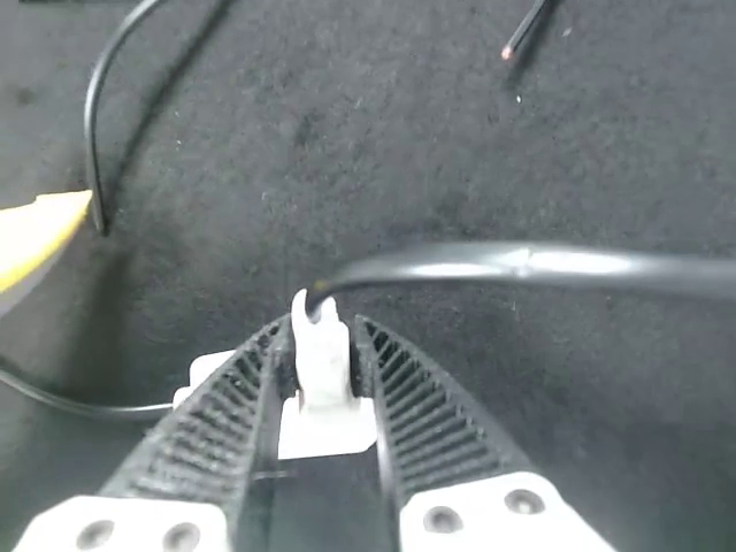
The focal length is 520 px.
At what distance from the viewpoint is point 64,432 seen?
158 mm

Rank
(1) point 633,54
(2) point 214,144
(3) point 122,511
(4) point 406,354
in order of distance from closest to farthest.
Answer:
1. (3) point 122,511
2. (4) point 406,354
3. (1) point 633,54
4. (2) point 214,144

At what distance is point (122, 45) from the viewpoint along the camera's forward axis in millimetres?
163

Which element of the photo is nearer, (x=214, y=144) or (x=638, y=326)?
(x=638, y=326)

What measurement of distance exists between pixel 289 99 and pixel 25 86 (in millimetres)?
89

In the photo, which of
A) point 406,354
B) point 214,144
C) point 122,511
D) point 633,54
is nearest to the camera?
point 122,511

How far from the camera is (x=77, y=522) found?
0.07 meters

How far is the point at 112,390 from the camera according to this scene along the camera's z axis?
6.15 inches

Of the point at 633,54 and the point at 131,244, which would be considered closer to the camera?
the point at 633,54

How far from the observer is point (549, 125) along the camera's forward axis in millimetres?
138

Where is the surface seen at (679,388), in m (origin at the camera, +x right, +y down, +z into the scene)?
(0.078, 0.030, 0.129)

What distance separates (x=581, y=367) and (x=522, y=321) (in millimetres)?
18

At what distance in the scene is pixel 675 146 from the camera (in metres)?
0.13

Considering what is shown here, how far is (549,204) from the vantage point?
0.14m

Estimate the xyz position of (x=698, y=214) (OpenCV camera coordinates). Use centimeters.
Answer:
(8.4, -1.3, 13.0)

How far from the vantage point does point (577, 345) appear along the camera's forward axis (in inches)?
5.26

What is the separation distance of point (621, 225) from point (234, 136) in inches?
4.31

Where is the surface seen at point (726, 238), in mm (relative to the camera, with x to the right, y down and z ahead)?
(90, -7, 129)

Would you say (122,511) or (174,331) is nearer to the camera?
(122,511)

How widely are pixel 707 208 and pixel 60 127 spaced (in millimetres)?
187

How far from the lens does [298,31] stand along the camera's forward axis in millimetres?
152

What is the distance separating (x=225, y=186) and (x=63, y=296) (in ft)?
0.20
